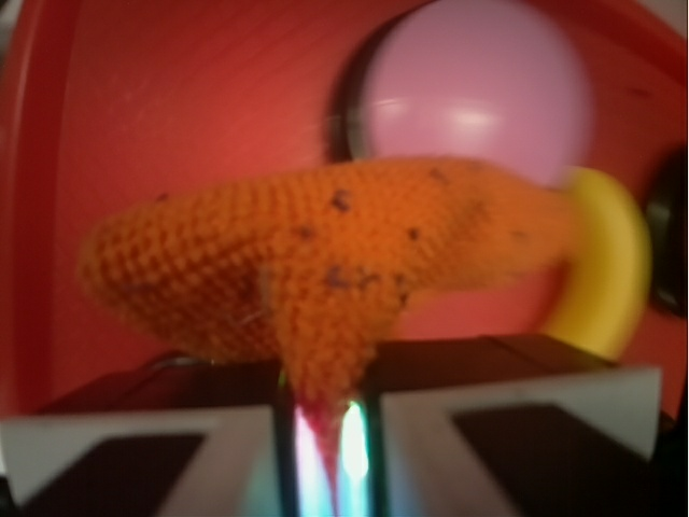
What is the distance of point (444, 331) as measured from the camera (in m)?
0.139

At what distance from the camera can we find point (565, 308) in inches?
5.21

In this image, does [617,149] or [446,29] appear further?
[617,149]

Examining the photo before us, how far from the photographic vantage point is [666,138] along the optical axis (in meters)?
0.134

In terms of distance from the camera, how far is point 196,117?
124 millimetres

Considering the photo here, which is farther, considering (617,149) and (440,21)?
(617,149)

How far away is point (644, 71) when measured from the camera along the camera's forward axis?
0.426 feet

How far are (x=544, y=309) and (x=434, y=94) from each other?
98 millimetres

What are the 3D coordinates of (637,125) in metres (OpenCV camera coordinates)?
(0.128, -0.057, 0.133)

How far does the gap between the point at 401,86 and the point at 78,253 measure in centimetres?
12.5

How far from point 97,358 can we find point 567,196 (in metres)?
0.186

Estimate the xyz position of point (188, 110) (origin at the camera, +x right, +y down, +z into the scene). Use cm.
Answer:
(-4.9, -5.4, 12.3)

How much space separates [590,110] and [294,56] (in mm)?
116

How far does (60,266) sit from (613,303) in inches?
8.02

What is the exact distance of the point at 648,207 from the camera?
5.33 inches

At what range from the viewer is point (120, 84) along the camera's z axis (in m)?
0.120

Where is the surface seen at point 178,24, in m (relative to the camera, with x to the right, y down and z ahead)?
(-0.052, -0.084, 0.118)

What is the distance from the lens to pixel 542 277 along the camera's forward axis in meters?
0.138

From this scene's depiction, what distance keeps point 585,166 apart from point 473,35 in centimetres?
7.7

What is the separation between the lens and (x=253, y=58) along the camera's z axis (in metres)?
0.122
